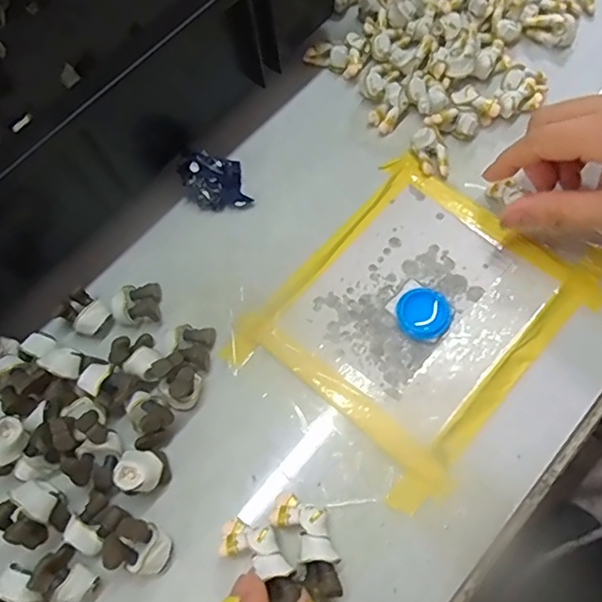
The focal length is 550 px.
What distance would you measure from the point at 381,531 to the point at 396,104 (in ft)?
0.84

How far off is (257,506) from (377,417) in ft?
0.25

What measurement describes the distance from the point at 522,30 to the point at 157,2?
0.25m

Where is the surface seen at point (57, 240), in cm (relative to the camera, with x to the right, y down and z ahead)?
(-15.6, -3.9, 35.4)

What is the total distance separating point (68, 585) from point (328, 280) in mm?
203

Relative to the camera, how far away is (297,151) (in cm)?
37.0

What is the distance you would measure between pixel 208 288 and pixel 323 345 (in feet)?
0.26

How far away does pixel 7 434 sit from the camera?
27.7cm

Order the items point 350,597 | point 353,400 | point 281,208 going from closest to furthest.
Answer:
point 350,597
point 353,400
point 281,208

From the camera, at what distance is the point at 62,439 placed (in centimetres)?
28.1

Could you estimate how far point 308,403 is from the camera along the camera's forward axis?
30.1cm

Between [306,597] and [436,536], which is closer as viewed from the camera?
[306,597]

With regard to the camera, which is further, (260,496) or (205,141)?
(205,141)

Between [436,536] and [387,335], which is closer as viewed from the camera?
[436,536]

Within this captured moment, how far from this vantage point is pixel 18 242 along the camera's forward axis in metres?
0.34

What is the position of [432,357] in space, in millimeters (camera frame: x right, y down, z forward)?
(71, 31, 301)

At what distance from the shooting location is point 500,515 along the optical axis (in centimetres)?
27.1

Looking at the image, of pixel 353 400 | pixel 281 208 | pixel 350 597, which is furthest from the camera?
pixel 281 208

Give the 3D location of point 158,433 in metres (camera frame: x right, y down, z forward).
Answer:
(-0.075, 0.070, 0.292)

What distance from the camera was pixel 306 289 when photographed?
32.4 cm

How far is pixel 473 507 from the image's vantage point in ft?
0.90

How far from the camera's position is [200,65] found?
0.36 m
